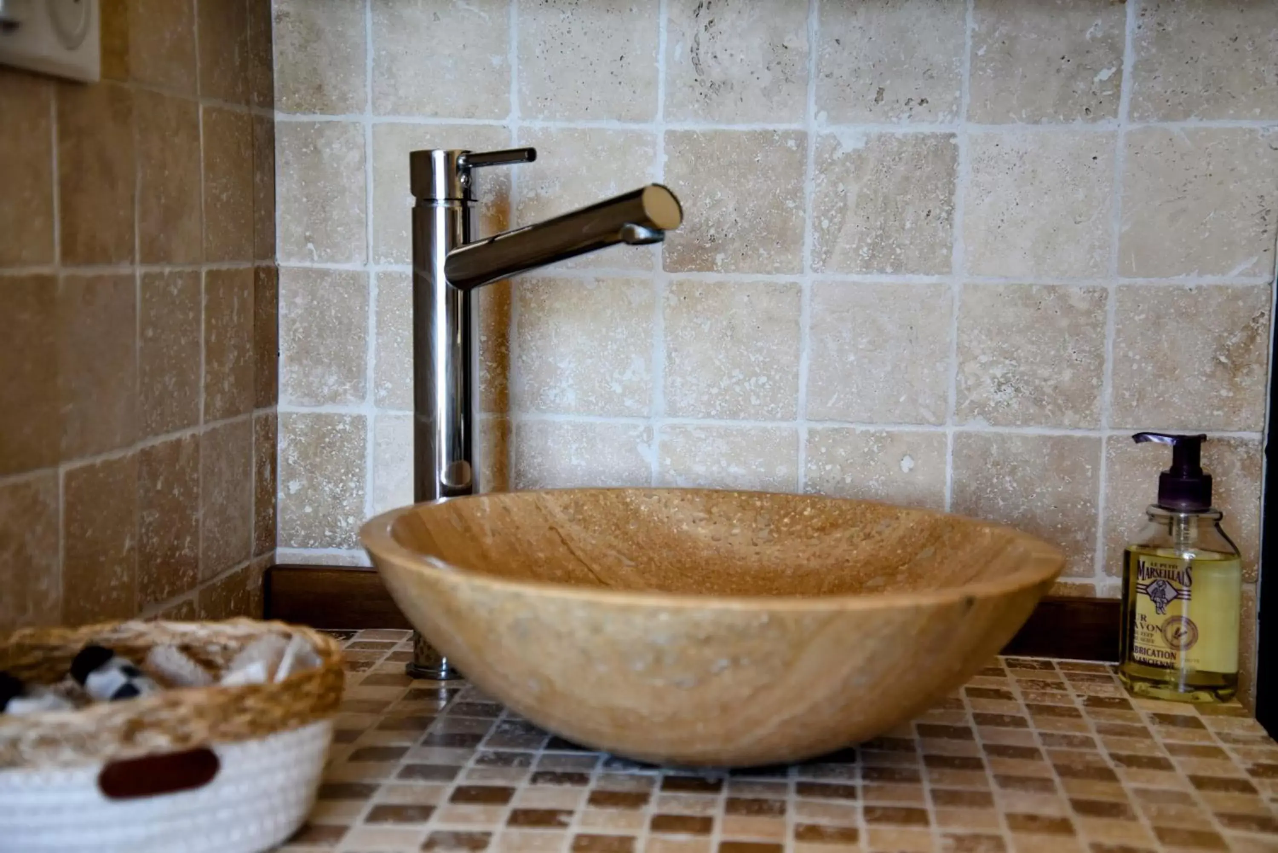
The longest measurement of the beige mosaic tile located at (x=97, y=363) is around 0.1 metres.
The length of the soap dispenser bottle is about 0.2 metres.
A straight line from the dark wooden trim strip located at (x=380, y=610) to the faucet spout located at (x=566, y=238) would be 0.4 metres long.
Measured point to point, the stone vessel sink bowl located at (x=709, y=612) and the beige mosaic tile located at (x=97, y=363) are 0.4 metres apart.
